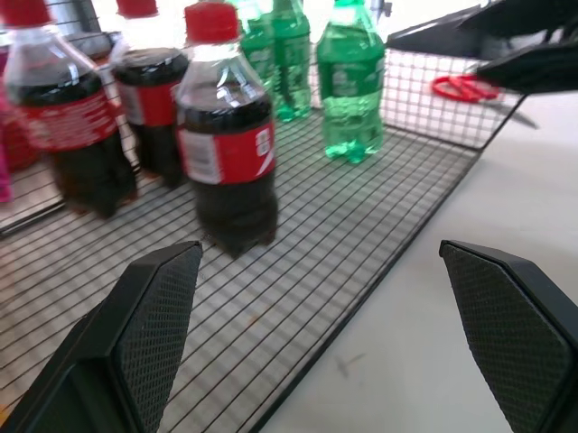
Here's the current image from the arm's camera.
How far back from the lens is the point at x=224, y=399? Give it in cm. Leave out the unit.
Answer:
18
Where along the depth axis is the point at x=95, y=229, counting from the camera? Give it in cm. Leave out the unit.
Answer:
29
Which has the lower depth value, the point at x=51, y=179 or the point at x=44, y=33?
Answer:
point at x=44, y=33
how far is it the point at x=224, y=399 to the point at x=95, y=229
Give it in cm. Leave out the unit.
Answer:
19
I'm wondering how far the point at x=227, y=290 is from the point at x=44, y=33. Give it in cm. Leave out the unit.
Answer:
20
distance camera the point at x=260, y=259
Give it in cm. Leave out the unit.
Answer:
26
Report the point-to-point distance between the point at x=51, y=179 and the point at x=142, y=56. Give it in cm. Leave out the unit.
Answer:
12
